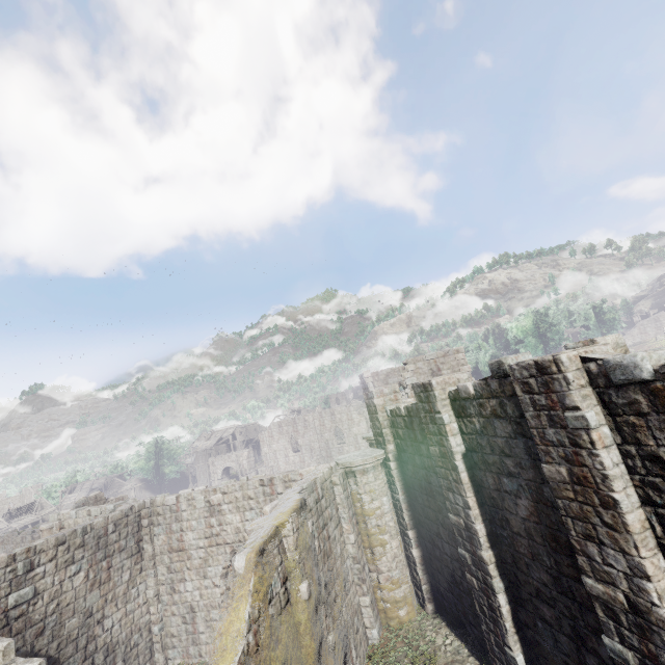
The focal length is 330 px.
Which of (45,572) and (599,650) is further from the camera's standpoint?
(45,572)

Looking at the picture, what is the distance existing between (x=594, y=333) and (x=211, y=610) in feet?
215

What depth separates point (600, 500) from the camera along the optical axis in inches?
222

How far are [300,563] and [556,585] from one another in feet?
19.1

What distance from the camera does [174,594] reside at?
48.8 ft

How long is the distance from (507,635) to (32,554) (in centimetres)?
1503

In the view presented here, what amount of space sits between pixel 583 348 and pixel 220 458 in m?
63.1

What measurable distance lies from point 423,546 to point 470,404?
7628 mm

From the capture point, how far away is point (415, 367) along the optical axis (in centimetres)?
2125

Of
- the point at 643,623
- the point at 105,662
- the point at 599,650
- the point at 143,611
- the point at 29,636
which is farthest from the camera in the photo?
the point at 143,611

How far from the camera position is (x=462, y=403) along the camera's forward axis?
931cm

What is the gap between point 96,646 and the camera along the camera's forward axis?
41.0ft

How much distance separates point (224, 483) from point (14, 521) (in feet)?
325

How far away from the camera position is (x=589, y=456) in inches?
224

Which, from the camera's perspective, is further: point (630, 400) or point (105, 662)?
point (105, 662)

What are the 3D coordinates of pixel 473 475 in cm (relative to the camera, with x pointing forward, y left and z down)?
(937, -397, 402)

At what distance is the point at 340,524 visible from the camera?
12711mm

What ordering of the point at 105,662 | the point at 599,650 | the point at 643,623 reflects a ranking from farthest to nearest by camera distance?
the point at 105,662 → the point at 599,650 → the point at 643,623

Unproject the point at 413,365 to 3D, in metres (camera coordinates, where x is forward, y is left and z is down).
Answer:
(21.23, -5.14, 2.09)

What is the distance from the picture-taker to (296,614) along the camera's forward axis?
806 centimetres

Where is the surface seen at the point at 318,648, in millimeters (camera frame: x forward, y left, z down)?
(8133, 343, 7739)

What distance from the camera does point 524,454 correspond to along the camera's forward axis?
7535mm
